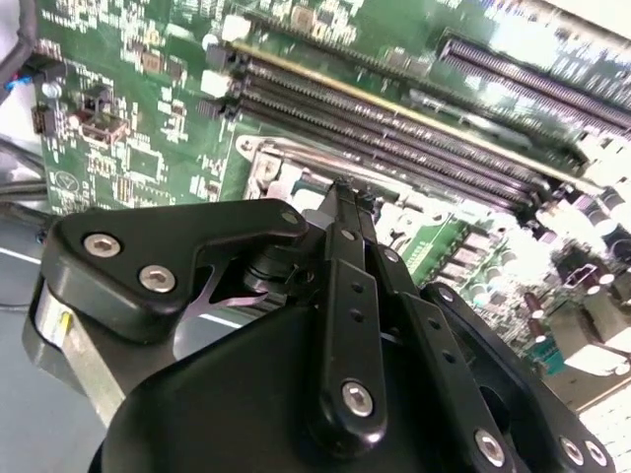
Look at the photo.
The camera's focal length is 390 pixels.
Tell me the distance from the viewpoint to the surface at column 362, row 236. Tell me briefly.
Maybe 13.1 centimeters.
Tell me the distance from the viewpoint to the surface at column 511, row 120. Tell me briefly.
Maybe 15.2 centimeters.
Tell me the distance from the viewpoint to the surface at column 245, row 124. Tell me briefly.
Maybe 16.9 centimeters.
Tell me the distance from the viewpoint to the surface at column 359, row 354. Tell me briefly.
Maybe 7.1 centimeters.
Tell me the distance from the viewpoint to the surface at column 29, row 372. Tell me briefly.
Maybe 18.9 centimeters.
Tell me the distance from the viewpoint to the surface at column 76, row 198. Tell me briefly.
Maybe 20.8 centimeters.
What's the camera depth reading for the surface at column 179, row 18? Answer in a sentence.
I'd estimate 14.6 centimeters.
